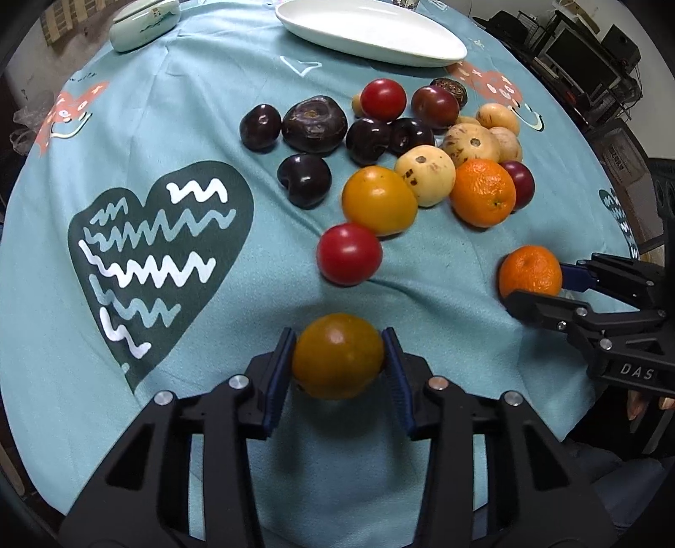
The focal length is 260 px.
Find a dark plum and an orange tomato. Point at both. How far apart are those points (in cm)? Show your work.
Dark plum: at (306, 175), depth ~ 13.4 cm
Orange tomato: at (378, 200), depth ~ 12.3 cm
Offset across the image ~ 4.1 cm
Depth offset = 13.4 - 12.3 = 1.1 cm
Straight-line distance = sqrt(offset across the image**2 + depth offset**2) = sqrt(4.1**2 + 1.1**2) = 4.2 cm
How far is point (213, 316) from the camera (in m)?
0.120
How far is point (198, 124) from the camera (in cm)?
15.6
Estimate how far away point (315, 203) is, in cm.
14.7
